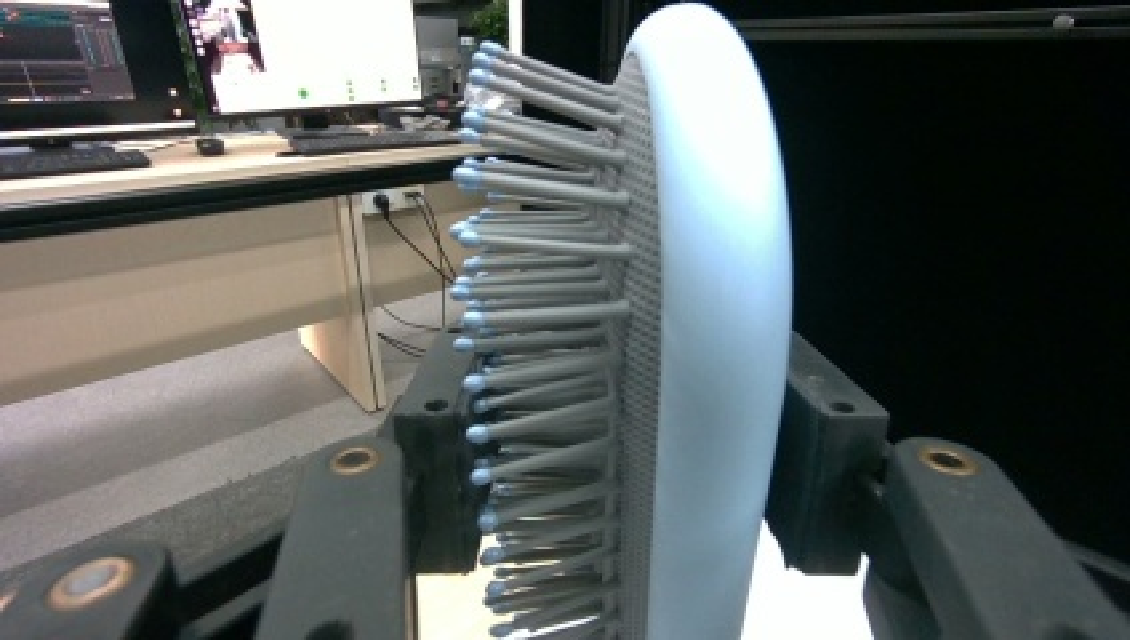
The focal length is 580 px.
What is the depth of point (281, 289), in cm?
145.3
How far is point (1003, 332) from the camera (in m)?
0.933
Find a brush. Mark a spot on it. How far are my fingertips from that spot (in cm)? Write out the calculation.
Where the fingertips would meet: at (613, 359), depth ~ 11.4 cm
Brush: at (622, 286), depth ~ 8.2 cm
Ahead = object depth - fingertip depth = 8.2 - 11.4 = -3.2 cm
Right of the fingertips ~ -0.1 cm
Down from the fingertips ~ -1.2 cm
Distance = sqrt(ahead**2 + right**2 + down**2) = sqrt((-3.2)**2 + (-0.1)**2 + (-1.2)**2) = 3.4 cm
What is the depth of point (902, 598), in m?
0.070
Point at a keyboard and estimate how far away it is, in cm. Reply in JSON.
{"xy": [57, 161], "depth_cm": 123.5}
